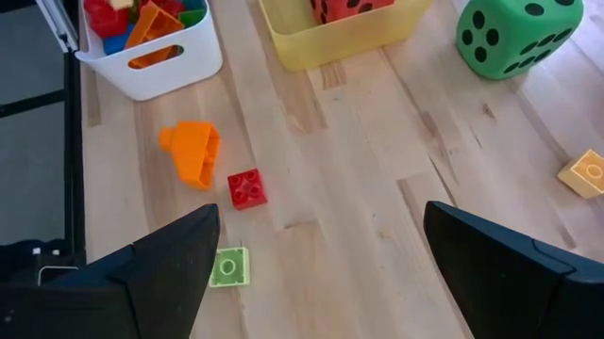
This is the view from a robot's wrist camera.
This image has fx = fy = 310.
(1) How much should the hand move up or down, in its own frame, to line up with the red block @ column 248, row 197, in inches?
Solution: 2.9 in down.
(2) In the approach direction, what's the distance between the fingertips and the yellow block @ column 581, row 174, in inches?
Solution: Roughly 6.5 in.
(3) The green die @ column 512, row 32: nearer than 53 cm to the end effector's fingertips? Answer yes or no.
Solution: Yes.
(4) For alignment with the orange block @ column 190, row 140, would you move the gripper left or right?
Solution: Left.
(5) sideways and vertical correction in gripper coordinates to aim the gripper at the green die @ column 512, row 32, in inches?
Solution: 7.5 in right and 2.9 in up.
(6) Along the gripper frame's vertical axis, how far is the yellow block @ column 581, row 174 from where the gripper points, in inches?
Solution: 1.9 in down.
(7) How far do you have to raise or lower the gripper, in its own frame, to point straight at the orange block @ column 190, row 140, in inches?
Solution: 1.1 in down.
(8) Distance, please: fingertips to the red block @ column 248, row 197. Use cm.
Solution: Roughly 19.6 cm.
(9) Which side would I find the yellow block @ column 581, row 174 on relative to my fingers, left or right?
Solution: Right.
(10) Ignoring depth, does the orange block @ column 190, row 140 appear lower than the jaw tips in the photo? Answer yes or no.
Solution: No.
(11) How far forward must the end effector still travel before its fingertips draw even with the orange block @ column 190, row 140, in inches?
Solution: Roughly 7.9 in.
